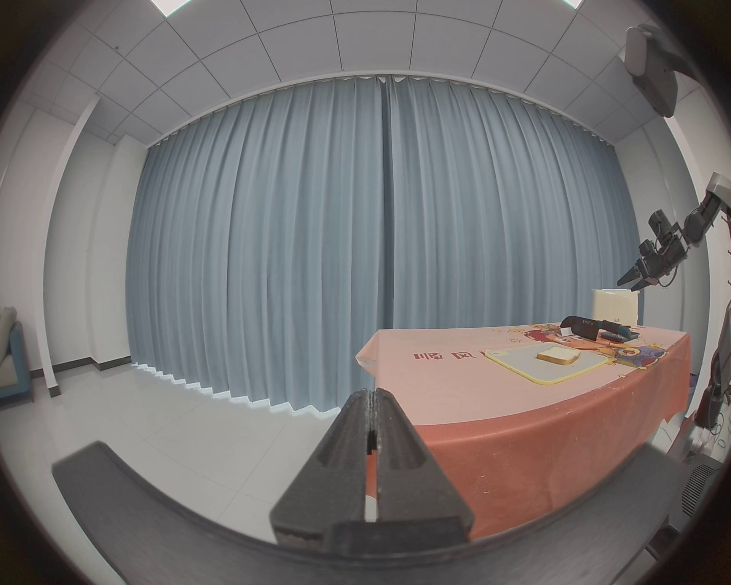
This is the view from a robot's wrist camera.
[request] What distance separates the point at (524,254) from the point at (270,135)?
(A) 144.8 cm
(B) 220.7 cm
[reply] B
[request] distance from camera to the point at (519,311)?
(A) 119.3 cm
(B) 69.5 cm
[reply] A
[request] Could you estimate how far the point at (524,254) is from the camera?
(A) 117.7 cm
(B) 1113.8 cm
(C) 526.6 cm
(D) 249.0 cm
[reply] A
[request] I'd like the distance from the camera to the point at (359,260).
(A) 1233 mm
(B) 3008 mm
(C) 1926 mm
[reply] A
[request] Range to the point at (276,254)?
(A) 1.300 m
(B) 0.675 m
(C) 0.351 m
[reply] A
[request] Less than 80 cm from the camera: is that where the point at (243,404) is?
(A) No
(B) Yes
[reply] A
